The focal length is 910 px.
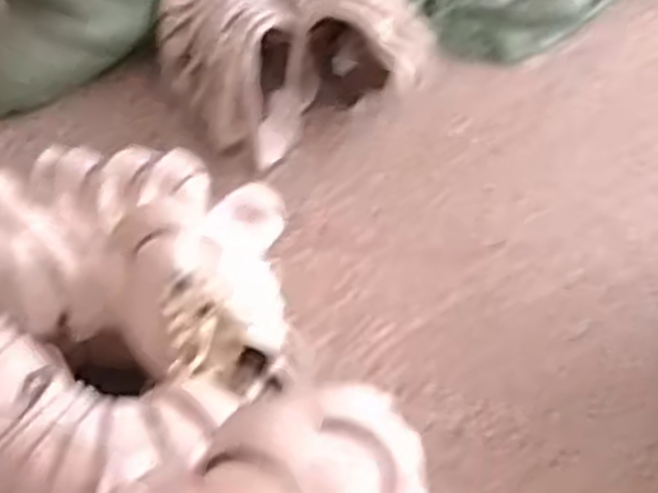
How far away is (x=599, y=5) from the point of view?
1536 mm

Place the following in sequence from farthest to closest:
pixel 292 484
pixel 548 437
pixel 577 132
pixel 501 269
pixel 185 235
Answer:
1. pixel 577 132
2. pixel 501 269
3. pixel 548 437
4. pixel 185 235
5. pixel 292 484

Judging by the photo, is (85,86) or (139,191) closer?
(139,191)

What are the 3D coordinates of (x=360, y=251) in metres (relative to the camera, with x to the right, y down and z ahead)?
(0.041, 0.006, 1.191)

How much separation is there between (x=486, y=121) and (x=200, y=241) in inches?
25.72

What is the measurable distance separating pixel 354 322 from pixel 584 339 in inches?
10.95

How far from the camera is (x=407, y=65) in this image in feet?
4.099

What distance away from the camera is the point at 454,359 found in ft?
3.611

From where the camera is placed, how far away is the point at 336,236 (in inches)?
47.24

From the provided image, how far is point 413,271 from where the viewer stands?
3.874 ft

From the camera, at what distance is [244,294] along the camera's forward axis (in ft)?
2.820

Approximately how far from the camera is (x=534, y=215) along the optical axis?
124.9 centimetres

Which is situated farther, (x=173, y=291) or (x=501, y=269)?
(x=501, y=269)

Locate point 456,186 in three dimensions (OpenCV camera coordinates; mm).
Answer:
(175, -84, 1270)

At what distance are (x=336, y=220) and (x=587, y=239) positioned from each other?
33.3 cm

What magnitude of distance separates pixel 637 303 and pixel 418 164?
0.341 m

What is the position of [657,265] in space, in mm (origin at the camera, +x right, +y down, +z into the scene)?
(423, 23, 1205)

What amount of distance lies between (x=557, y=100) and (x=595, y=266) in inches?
12.37

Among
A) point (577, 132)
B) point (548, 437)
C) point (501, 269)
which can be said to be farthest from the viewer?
point (577, 132)

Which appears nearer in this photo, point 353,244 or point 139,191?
point 139,191

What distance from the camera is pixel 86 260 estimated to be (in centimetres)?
86.3

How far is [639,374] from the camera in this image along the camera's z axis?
1100 millimetres

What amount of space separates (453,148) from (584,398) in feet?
1.334
